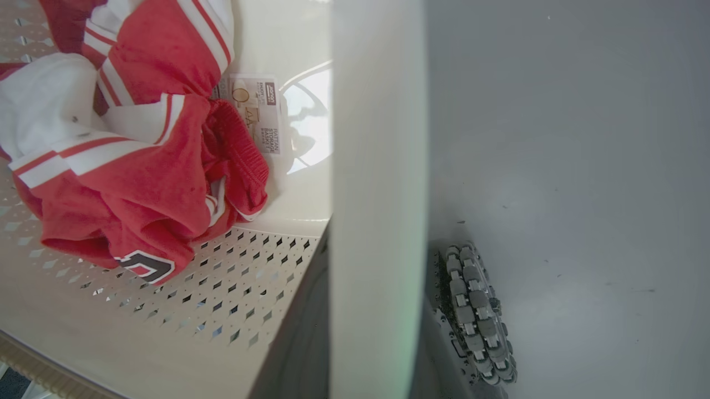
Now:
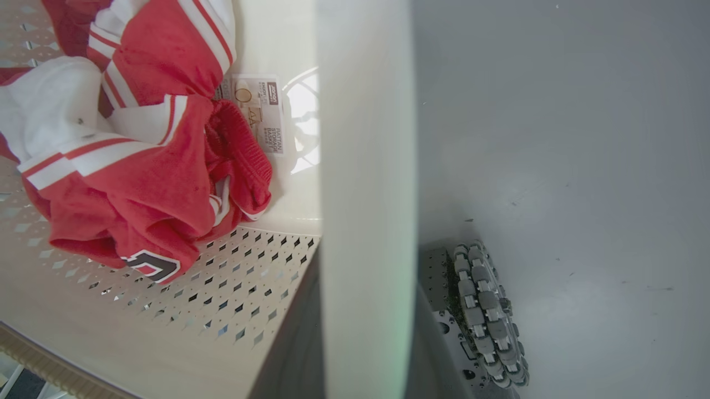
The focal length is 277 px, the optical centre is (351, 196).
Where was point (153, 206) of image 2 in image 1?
[149, 206]
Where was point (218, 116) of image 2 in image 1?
[215, 116]
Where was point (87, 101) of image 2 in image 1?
[82, 99]
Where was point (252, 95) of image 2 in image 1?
[250, 95]
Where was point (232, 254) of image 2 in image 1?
[227, 255]
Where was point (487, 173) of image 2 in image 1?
[480, 177]
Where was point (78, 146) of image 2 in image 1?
[73, 145]
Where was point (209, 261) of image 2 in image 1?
[204, 262]
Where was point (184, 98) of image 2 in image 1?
[181, 98]
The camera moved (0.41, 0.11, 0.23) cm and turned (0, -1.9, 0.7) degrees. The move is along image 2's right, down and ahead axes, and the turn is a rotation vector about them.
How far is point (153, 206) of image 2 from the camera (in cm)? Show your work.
Match in image 1: (149, 206)
Lens distortion: small
Corrected for the turn = (149, 206) rotated by (0, 1.9, -0.7) degrees = (163, 208)
Disparity in x = 163 − 153 = 10 px
Pixels from centre = 163 − 351 = -188 px
Depth = (focal length × move right − pixels from centre × move ahead) / disparity = (277 × 0.41 − (-188) × 0.23) / 10 = (113.57 − (-43.24)) / 10 = 156.81 / 10 = 15.7 cm
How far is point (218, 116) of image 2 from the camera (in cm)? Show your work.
Match in image 1: (215, 116)
Lens distortion: small
Corrected for the turn = (215, 116) rotated by (0, 1.9, -0.7) degrees = (225, 119)
Disparity in x = 225 − 218 = 7 px, too small to triangulate
Depth by eye ≈ 21.0 cm
